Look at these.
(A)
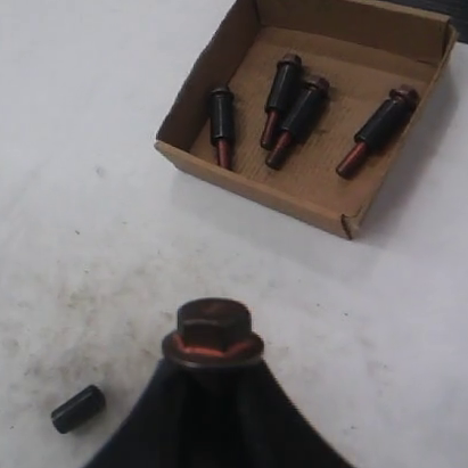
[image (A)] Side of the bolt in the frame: right.
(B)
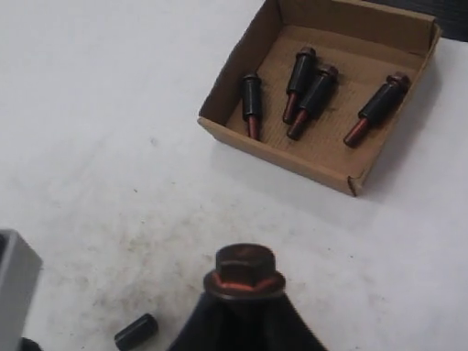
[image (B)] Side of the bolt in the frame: right.
